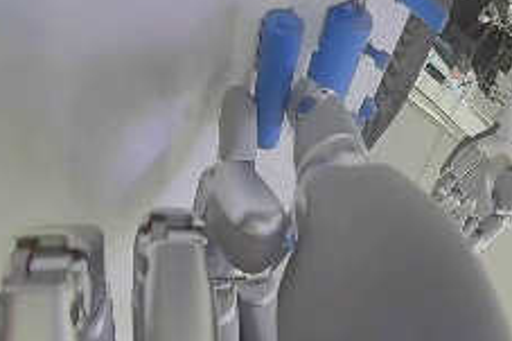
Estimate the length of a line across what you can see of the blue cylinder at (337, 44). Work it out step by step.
Real size ≈ 2.0 cm
Endpoints: (320, 39), (361, 53)
Size in the image = sqrt((361 - 320)^2 + (53 - 39)^2) = 43 px
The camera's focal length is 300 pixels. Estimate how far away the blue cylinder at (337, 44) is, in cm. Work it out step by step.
Depth = focal length * real size / size in the image = 300 * 2.0 / 43 = 14.0 cm
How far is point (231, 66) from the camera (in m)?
0.12
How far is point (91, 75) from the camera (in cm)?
7.4
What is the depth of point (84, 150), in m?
0.09
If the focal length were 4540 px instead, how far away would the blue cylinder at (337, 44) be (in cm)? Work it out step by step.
Depth = focal length * real size / size in the image = 4540 * 2.0 / 43 = 211.2 cm
